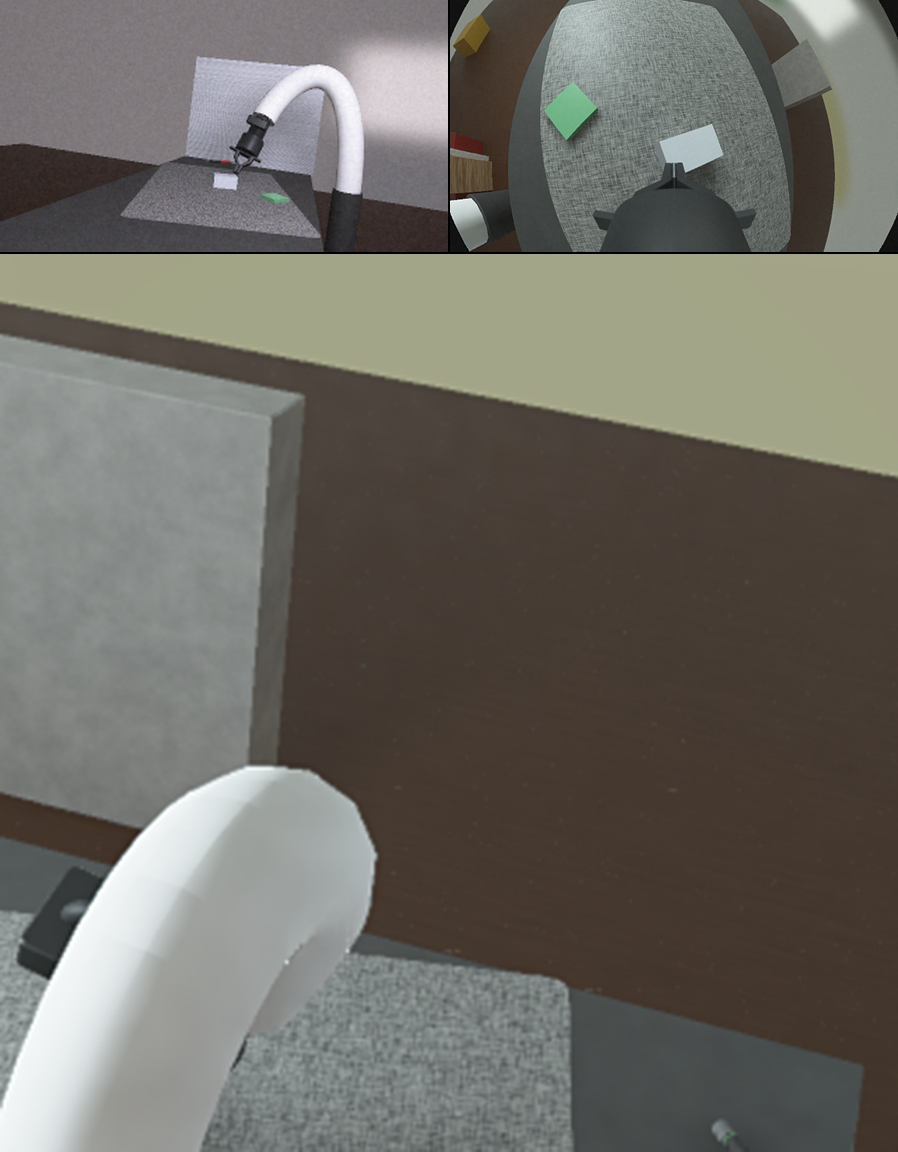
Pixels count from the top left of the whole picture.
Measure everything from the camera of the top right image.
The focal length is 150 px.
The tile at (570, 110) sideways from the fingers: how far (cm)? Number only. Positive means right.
-12.7
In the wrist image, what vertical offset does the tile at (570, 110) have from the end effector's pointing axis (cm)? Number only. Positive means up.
5.8
